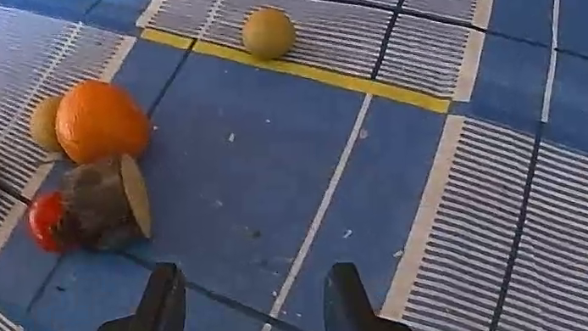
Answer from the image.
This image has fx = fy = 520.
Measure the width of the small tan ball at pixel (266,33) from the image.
approximately 2.5 centimetres
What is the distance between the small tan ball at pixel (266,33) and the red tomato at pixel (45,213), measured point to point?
approximately 12.6 centimetres
